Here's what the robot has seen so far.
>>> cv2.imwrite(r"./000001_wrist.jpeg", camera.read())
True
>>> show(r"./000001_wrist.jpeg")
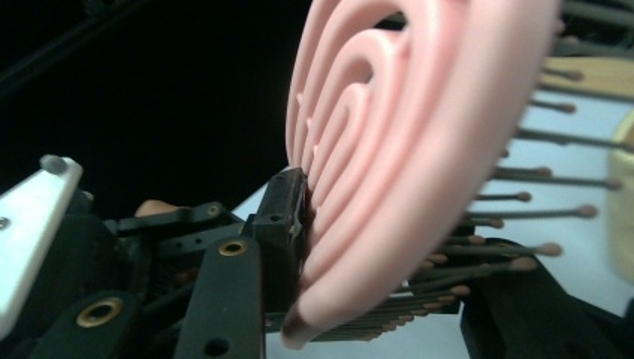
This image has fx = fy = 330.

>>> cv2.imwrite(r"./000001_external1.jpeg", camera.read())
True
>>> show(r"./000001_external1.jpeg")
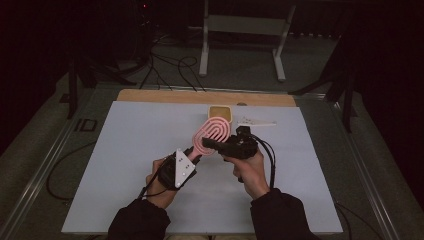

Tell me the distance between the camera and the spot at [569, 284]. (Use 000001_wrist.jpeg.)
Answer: About 0.223 m from the camera.
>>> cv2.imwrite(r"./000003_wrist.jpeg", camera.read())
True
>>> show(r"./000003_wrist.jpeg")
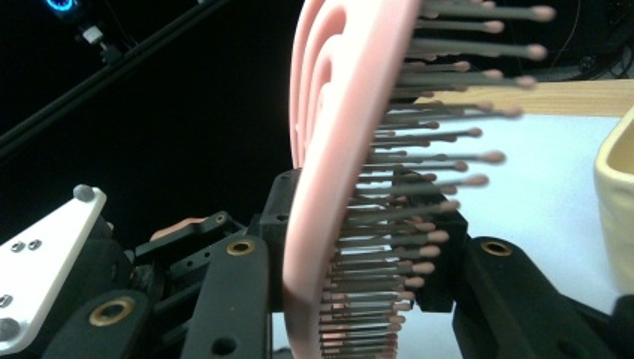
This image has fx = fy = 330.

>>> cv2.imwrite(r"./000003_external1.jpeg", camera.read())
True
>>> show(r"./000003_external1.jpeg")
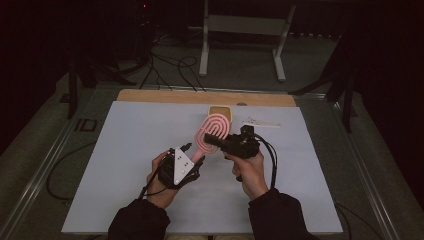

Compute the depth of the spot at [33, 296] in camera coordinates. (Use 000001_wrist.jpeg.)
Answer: It's about 0.122 m away.
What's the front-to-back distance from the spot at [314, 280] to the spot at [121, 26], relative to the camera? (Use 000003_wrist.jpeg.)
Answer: Roughly 0.849 m farther from the camera.
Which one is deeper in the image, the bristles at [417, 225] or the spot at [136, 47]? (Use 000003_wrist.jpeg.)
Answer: The spot at [136, 47] is further.
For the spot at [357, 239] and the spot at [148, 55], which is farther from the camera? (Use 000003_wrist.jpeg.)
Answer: The spot at [148, 55], by depth.
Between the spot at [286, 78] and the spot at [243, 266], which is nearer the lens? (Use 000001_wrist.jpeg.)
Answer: The spot at [243, 266], it seems.
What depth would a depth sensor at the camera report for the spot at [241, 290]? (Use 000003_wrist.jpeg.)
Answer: About 0.060 m.
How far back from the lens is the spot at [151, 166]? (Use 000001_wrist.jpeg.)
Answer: Depth: 1.072 m.
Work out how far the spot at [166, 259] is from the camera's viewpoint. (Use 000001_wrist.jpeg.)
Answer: 0.159 m or so.
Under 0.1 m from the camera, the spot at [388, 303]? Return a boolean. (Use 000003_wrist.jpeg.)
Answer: True
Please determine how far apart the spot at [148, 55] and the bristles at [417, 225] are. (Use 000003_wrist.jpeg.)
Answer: Somewhere around 1.080 m.
